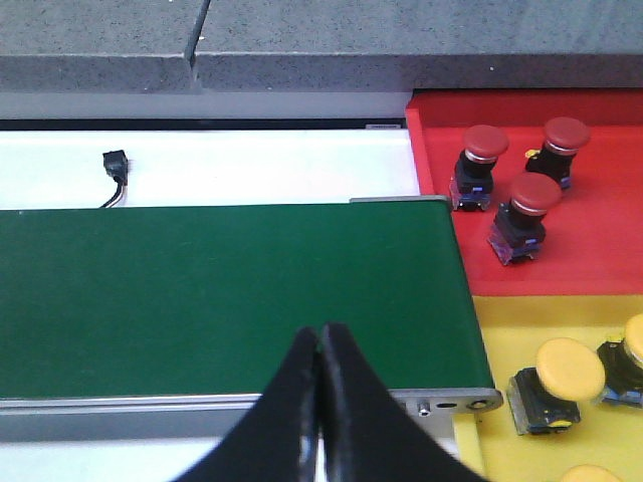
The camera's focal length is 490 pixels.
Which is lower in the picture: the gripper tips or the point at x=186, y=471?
In the picture, the point at x=186, y=471 appears lower than the gripper tips.
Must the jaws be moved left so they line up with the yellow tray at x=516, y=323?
no
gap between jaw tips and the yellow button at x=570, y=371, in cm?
About 22.4 centimeters.
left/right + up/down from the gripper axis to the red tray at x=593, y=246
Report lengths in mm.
The in-plane displacement from the gripper axis to the red tray at x=593, y=246 amounts to 233 millimeters right and 95 millimeters down.
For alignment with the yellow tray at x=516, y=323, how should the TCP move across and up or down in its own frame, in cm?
It's 14.8 centimeters right and 13.2 centimeters down in the gripper's frame.
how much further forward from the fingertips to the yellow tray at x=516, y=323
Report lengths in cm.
Around 23.7 centimeters forward.
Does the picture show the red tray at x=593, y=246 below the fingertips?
No.
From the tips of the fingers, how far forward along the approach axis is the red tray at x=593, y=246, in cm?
It's 30.5 centimeters.
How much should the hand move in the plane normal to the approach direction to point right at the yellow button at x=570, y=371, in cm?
Go 13.9 centimeters right and 10.4 centimeters down.
